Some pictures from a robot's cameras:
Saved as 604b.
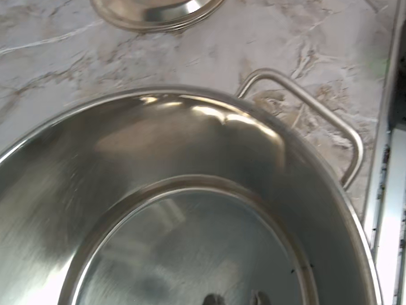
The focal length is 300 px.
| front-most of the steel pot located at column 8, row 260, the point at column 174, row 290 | The steel pot located at column 8, row 260 |
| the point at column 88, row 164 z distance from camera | 268 millimeters |
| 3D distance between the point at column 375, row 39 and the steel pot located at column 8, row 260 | 522 millimeters |
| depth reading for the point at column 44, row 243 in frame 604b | 282 millimeters |
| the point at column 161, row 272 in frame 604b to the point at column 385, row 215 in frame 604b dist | 257 millimeters |
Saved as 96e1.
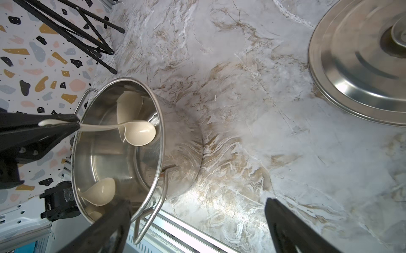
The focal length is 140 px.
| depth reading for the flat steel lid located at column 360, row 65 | 249 millimeters |
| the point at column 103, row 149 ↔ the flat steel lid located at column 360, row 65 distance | 576 millimeters |
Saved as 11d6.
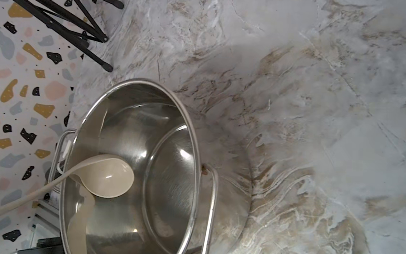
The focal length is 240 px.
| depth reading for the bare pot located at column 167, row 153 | 489 millimeters |
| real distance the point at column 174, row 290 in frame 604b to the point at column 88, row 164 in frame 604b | 151 millimeters |
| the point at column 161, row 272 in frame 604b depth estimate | 333 millimeters |
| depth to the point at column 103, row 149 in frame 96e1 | 379 millimeters |
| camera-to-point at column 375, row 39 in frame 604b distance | 445 millimeters |
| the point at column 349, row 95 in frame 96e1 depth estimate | 253 millimeters |
